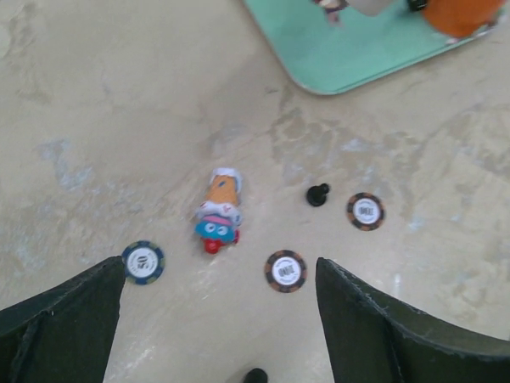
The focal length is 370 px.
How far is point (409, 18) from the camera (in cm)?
44.4
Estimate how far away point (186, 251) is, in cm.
33.9
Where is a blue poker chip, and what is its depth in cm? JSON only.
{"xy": [144, 261], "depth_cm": 33.0}
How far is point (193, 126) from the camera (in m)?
0.374
